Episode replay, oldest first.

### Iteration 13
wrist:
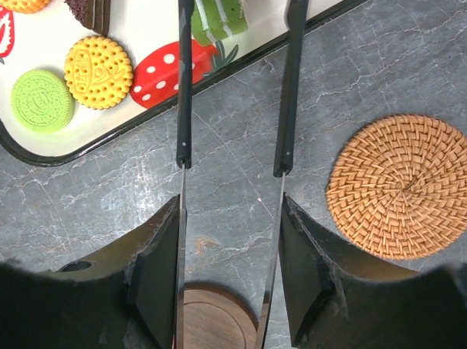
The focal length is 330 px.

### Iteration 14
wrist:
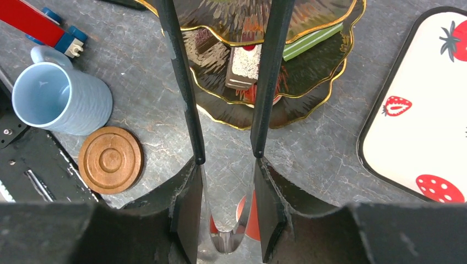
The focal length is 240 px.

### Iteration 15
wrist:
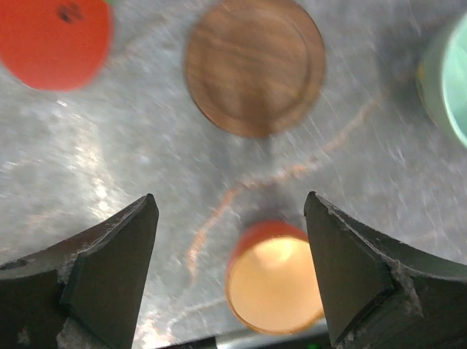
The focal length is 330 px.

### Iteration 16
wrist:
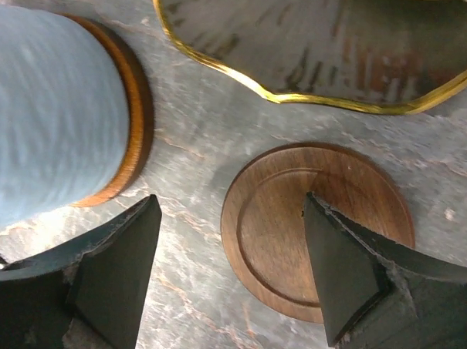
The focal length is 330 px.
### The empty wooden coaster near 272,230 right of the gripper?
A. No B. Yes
B.

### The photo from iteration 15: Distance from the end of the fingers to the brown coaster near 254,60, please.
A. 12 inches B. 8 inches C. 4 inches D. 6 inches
C.

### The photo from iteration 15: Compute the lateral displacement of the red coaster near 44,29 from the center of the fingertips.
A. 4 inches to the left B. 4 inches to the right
A.

